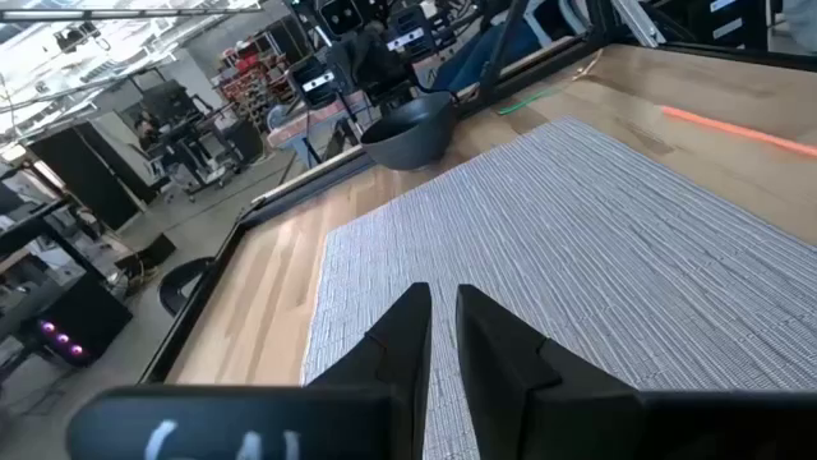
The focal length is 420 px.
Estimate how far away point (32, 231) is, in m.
3.349
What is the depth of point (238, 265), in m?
0.671
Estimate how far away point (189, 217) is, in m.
4.078
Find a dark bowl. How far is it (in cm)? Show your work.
Location: (406, 139)
Edge pixels: (370, 155), (454, 116)
Size in pixels = sqrt((454 - 370)**2 + (155 - 116)**2) = 93 px
Real size ~ 13.7 cm
Distance = focal length * real size / size in pixels = 420 * 13.7 / 93 = 61.9 cm
